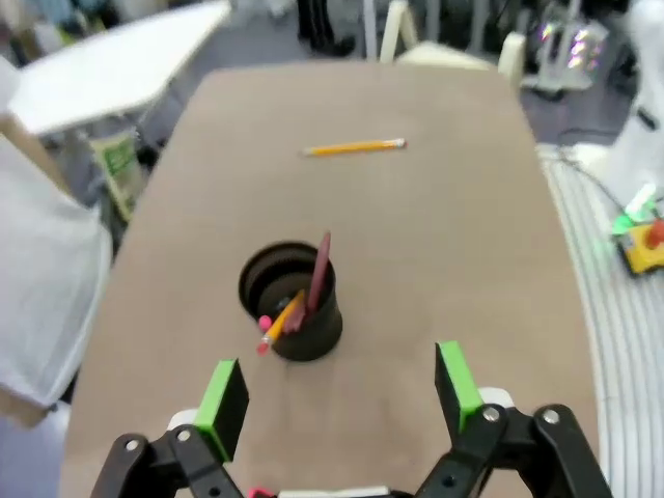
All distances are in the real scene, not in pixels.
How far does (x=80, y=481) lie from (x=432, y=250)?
50.2 centimetres

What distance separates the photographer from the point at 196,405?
0.356 meters

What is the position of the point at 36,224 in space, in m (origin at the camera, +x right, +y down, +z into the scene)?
(-0.440, -0.051, 0.432)

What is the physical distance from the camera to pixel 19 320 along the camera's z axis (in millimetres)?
396

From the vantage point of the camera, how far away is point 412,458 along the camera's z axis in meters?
0.316

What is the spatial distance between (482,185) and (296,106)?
0.334 metres

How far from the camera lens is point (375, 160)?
51.6 cm

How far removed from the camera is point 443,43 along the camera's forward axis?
1.922m

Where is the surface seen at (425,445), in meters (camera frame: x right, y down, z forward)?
(0.087, 0.177, 0.321)

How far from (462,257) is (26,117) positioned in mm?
1201

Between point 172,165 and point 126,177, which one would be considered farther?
point 126,177

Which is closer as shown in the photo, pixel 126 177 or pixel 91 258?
pixel 91 258

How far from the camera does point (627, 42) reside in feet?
5.796

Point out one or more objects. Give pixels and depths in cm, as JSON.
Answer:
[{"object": "yellow pencil", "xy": [282, 316], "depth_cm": 28.8}]

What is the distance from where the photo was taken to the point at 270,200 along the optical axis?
1.612 feet

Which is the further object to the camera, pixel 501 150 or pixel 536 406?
pixel 501 150

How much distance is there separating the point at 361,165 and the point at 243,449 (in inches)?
15.25

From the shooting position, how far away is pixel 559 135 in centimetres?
178.2
